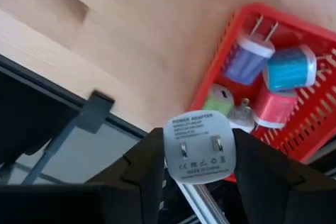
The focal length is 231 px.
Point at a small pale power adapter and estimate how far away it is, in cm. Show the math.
Pixel: (199, 146)
Edges: (195, 110), (203, 183)
Apparent size = sqrt((203 - 195)^2 + (183 - 110)^2) = 73 px
True size: about 3.1 cm
Depth = focal length * true size / apparent size = 231 * 3.1 / 73 = 9.8 cm
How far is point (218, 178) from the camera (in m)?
0.093
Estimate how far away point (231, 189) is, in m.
0.272
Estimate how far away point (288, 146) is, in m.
0.215
